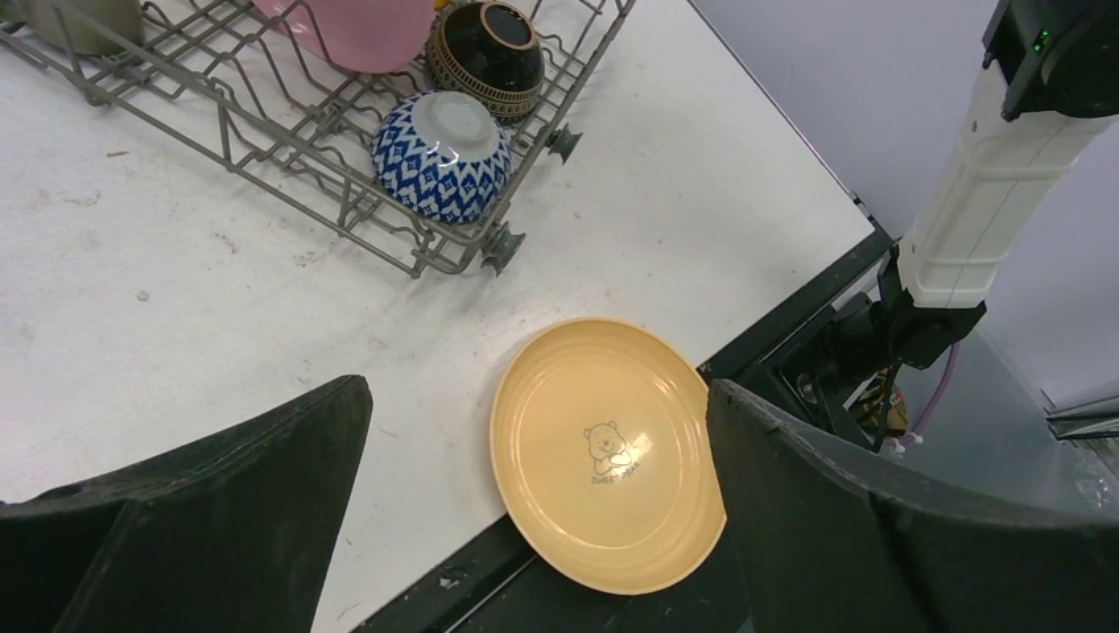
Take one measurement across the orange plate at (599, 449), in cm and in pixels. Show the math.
Physical span ≈ 19.7 cm
Edges: (583, 320), (624, 594)
Span in pixels = sqrt((624 - 583)^2 + (594 - 320)^2) = 277 px
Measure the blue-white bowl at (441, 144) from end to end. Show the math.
Physical span ≈ 10.3 cm
Edges: (386, 116), (500, 192)
Span in pixels = sqrt((500 - 386)^2 + (192 - 116)^2) = 137 px
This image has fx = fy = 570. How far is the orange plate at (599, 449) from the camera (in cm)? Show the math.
Distance = focal length * physical span / span in pixels = 570 * 19.7 / 277 = 40.5 cm
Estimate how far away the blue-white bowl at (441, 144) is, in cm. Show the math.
Distance = focal length * physical span / span in pixels = 570 * 10.3 / 137 = 42.9 cm
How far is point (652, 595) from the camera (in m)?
0.401
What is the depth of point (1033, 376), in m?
0.733
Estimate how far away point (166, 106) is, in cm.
41.0
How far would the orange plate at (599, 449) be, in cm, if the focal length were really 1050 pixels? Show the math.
Distance = focal length * physical span / span in pixels = 1050 * 19.7 / 277 = 74.7 cm
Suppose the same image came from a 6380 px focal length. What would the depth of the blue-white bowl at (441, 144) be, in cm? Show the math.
Distance = focal length * physical span / span in pixels = 6380 * 10.3 / 137 = 479.7 cm
